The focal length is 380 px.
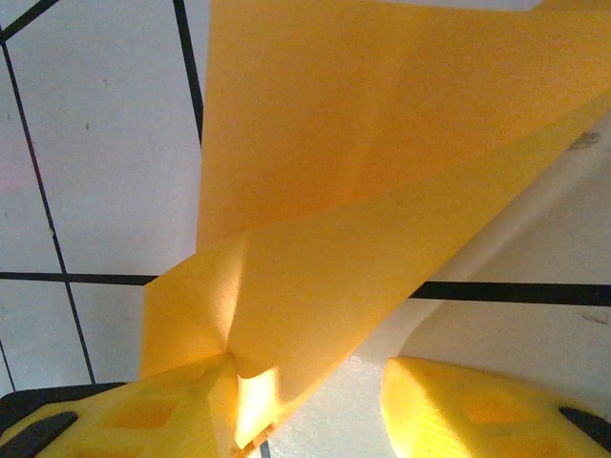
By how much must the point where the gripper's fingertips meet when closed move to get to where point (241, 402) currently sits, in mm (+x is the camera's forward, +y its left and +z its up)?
(8, 19, -11)

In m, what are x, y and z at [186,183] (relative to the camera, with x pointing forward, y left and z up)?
(0.112, 0.035, 0.015)

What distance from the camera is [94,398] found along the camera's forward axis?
0.228 ft

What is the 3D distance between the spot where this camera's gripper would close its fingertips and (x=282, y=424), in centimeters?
3.1

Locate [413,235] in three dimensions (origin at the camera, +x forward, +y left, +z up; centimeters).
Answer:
(7.5, -2.2, 0.0)

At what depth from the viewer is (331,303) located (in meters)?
0.085

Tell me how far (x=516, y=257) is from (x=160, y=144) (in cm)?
9.9

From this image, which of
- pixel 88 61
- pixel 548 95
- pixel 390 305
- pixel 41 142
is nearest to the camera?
pixel 548 95

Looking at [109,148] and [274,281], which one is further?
[109,148]

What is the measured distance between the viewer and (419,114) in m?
0.072

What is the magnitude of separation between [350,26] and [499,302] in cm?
6.3

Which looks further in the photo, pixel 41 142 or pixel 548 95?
pixel 41 142

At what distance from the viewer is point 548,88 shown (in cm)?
6.2

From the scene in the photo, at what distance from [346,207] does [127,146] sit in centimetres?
8.2

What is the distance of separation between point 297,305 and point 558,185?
0.188 feet

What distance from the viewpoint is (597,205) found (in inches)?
2.46

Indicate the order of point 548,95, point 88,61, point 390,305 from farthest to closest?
point 88,61 > point 390,305 > point 548,95

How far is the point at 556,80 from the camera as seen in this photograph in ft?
0.200

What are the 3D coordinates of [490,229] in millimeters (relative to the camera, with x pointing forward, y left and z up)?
(72, -35, 1)

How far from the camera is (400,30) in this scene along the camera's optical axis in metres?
0.071

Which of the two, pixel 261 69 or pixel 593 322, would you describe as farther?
pixel 261 69

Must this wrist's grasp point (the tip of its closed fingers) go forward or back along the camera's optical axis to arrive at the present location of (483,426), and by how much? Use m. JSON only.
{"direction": "back", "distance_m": 0.035}

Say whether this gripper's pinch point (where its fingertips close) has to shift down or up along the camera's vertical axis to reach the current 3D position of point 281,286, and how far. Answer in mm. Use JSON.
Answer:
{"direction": "up", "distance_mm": 22}

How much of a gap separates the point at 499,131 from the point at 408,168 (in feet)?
0.056

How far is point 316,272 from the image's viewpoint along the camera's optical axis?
85 millimetres

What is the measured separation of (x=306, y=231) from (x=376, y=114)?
0.094 ft

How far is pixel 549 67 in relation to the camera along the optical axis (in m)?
0.061
